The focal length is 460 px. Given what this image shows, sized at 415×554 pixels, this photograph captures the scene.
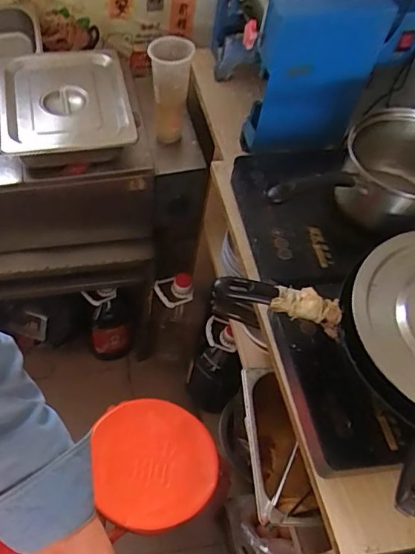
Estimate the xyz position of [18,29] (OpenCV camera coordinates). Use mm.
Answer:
(-435, -534, 1147)

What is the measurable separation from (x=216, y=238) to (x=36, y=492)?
771mm

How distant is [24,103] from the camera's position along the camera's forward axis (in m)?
0.965

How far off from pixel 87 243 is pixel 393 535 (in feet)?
2.723

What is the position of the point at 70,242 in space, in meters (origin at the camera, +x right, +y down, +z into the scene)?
(-0.320, -0.069, 1.072)

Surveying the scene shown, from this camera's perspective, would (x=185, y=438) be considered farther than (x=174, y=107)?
No

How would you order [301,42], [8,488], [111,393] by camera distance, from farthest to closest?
[111,393] → [301,42] → [8,488]

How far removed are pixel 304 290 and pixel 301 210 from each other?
0.725 feet

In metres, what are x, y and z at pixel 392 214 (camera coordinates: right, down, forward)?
(0.248, -0.072, 0.726)

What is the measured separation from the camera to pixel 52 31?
1.191m

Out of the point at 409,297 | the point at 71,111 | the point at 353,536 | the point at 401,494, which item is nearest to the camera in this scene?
the point at 401,494

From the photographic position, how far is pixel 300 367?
24.94 inches

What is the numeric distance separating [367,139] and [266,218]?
183 millimetres

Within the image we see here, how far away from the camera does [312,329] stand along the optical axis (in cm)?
65.6

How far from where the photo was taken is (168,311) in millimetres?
1162

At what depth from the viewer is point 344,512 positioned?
56.9 cm

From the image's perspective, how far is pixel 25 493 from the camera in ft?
1.014

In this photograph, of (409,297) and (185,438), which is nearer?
(409,297)

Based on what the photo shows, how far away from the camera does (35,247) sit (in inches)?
41.17

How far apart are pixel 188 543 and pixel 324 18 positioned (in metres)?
1.086

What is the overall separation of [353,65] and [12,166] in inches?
24.25

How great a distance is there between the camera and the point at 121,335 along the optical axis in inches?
53.72

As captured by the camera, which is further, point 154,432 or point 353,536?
point 154,432
